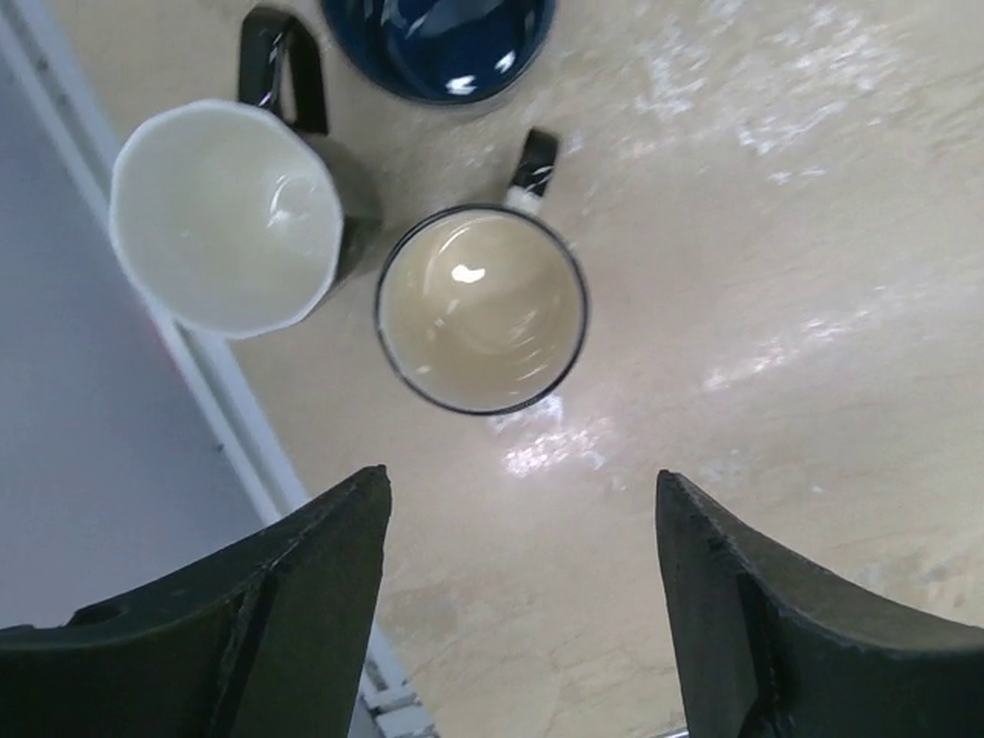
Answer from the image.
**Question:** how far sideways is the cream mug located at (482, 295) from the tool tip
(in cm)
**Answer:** left: 3.1 cm

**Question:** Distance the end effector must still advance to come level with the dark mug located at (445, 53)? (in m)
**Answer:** 0.247 m

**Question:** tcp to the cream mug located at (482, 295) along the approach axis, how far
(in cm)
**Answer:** 18.1 cm

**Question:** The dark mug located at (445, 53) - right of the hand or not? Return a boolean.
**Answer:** false

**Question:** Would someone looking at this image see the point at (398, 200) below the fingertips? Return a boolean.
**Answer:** false

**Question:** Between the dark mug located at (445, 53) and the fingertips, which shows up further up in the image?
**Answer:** the dark mug located at (445, 53)

